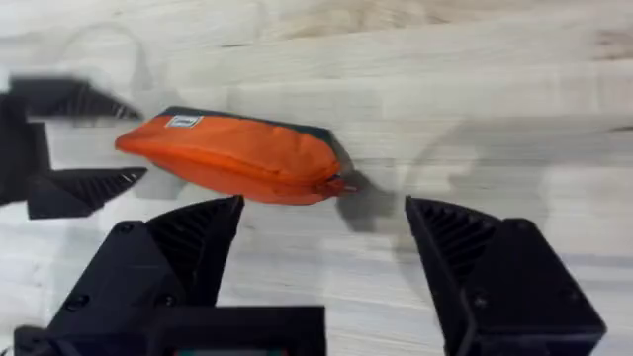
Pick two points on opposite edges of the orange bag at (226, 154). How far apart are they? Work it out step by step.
True span ≈ 22.5 cm
Opposite edges: (119, 138), (338, 172)
Span in pixels = √((338 - 119)² + (172 - 138)²) = 222 px
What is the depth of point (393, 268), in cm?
37.6
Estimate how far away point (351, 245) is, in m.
0.387
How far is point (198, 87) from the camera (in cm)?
43.2
